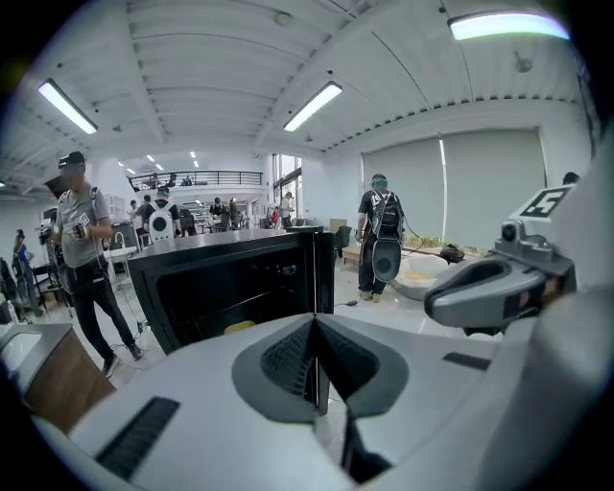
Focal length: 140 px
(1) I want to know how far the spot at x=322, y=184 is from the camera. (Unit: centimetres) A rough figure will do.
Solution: 399 cm
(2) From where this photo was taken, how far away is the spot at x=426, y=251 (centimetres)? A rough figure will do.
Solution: 228 cm
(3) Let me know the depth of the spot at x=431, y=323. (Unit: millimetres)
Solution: 1175 mm
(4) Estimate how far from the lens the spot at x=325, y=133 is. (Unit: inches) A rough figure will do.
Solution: 107 in
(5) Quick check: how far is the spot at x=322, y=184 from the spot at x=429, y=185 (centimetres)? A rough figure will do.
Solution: 271 cm
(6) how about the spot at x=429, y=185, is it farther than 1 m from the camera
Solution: Yes
